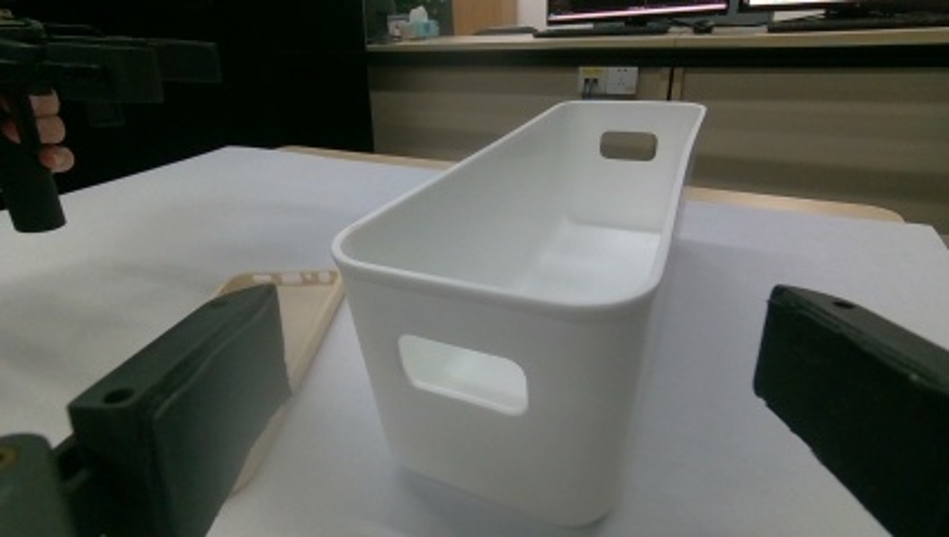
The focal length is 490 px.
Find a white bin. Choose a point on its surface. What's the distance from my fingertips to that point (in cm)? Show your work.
Where the fingertips would meet: at (512, 295), depth ~ 11.2 cm
White bin: at (502, 269), depth ~ 29.0 cm
Ahead = object depth - fingertip depth = 29.0 - 11.2 = 17.8 cm
Right of the fingertips ~ 0.8 cm
Down from the fingertips ~ -0.5 cm
Total distance = sqrt(ahead**2 + right**2 + down**2) = sqrt(17.8**2 + 0.8**2 + (-0.5)**2) = 17.8 cm
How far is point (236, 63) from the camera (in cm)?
152.6
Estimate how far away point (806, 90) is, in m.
1.243
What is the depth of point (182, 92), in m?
1.460
